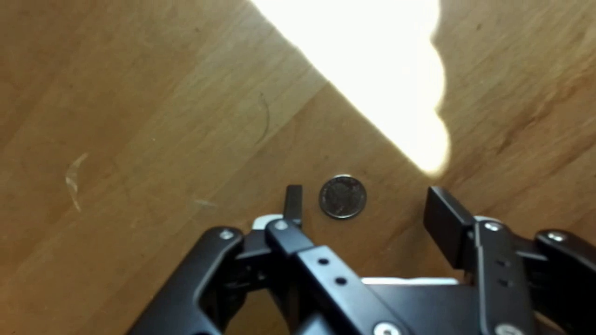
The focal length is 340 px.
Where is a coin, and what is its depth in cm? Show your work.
Location: (342, 197)
Opposite edges: (319, 197), (366, 197)
Span in the image = 366 - 319 = 47 px
Actual span: about 2.4 cm
Depth = focal length * actual span / span in the image = 340 * 2.4 / 47 = 17.4 cm
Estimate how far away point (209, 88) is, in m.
0.16
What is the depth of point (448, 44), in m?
0.15
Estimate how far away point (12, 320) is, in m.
0.20
